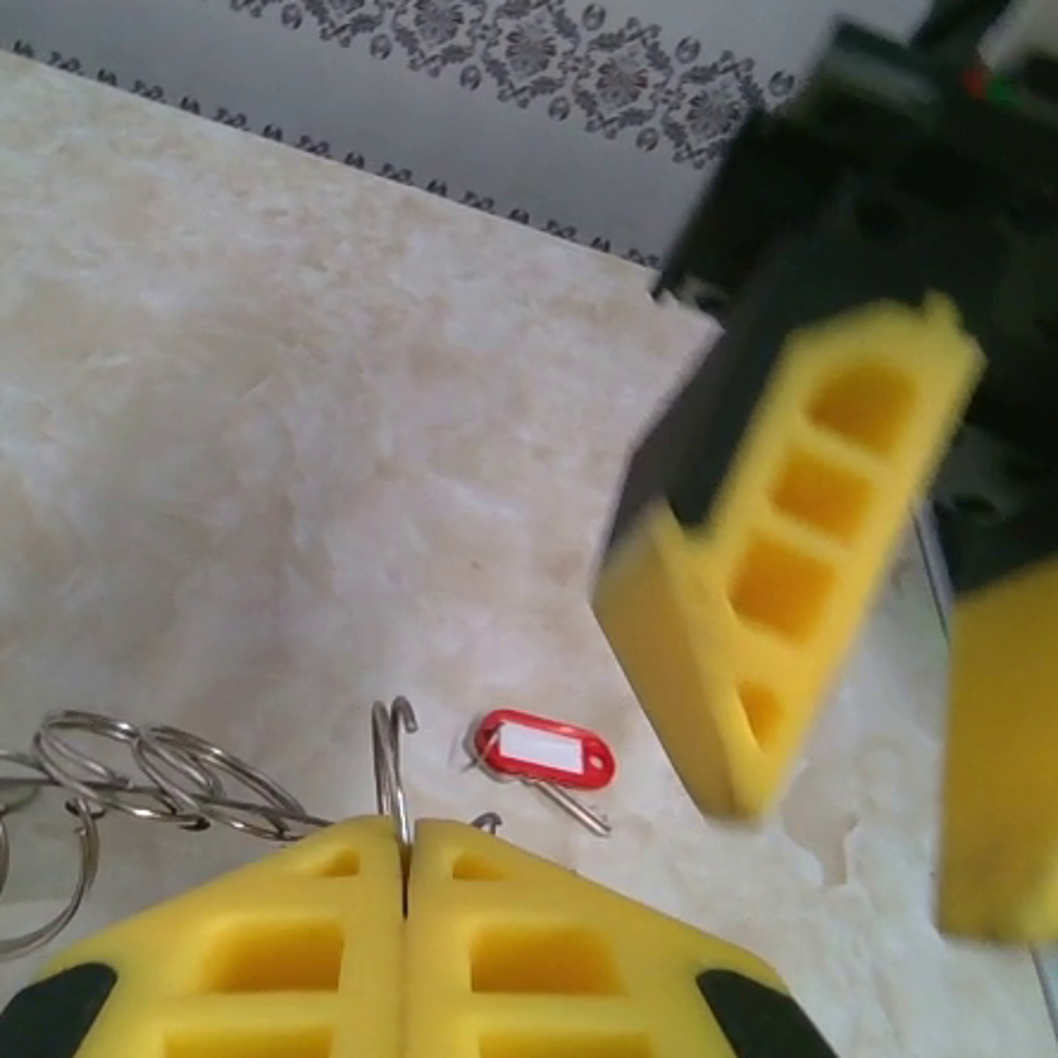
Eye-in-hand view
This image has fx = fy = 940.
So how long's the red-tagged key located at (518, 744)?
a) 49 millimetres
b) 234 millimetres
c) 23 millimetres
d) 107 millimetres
a
